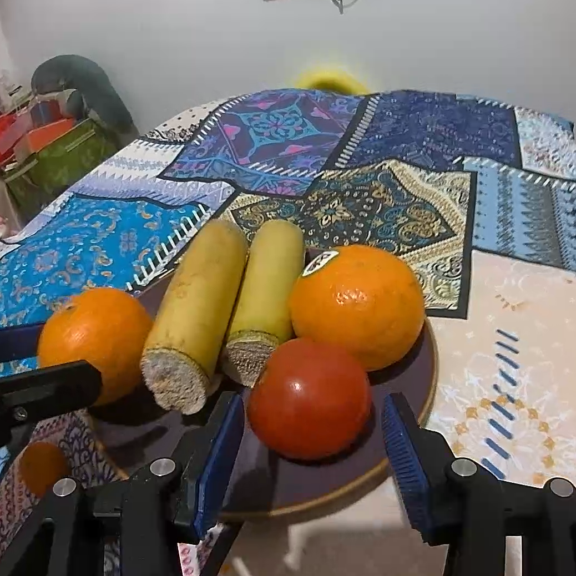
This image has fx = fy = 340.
<question>In image pixel coordinates, with x growing rightward, does the large orange at <95, 334> have a smaller x value than the red tomato at <309, 398>?</question>
<answer>Yes.</answer>
<question>Packing a shelf left to right in the order shown in the photo, does the red tomato at <309, 398> go in before or after the large orange at <95, 334>?</question>
<answer>After.</answer>
